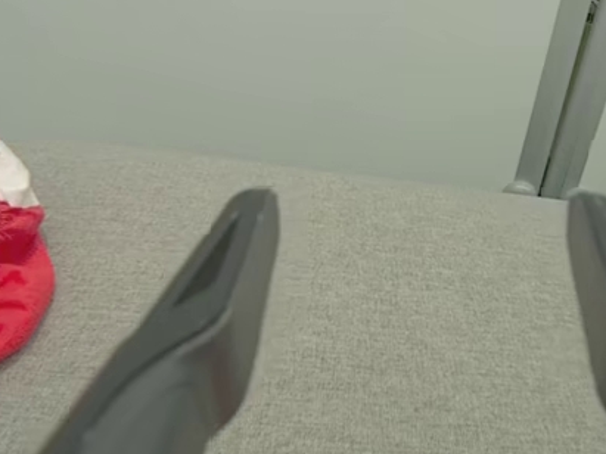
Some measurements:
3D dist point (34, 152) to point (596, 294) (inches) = 17.2
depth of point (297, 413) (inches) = 11.2
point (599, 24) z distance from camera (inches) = 27.4
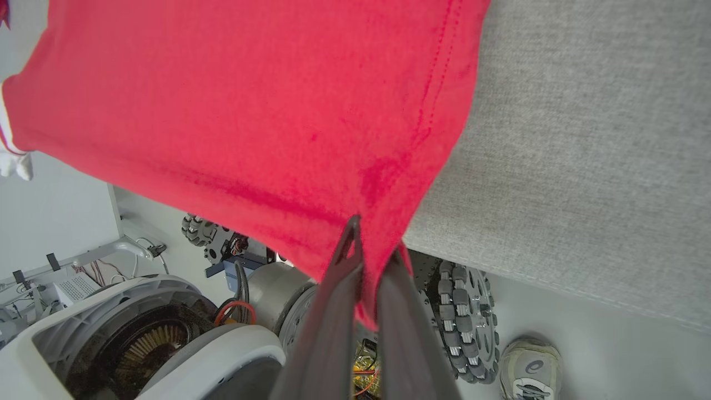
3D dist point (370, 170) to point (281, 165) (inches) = 2.4
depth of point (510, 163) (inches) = 5.1
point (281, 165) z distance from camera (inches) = 6.7
